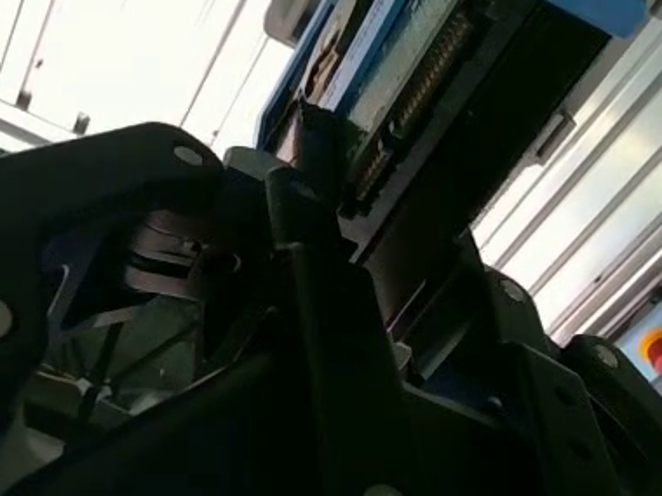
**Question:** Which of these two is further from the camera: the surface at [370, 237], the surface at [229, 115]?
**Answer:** The surface at [229, 115]

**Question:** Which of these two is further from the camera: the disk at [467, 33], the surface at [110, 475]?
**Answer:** The disk at [467, 33]

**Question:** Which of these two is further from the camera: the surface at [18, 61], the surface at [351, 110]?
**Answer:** The surface at [18, 61]

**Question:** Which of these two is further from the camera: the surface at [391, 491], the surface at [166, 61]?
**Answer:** The surface at [166, 61]

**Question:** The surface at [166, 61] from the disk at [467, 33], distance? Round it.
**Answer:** Around 0.36 m

